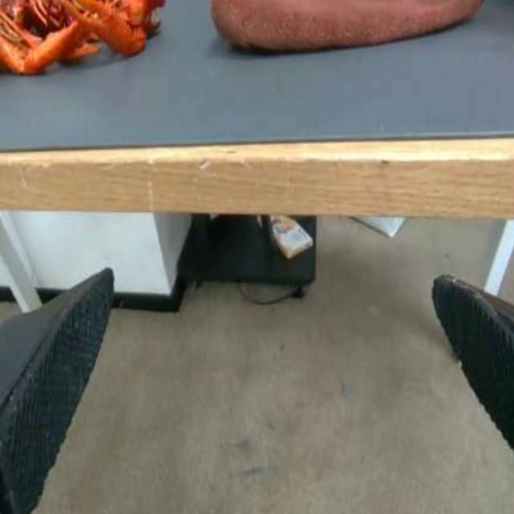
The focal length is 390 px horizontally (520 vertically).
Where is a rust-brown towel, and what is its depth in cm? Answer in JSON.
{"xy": [276, 14], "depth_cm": 22.8}
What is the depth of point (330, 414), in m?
0.917
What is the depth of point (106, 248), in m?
1.109
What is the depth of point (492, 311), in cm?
9.7
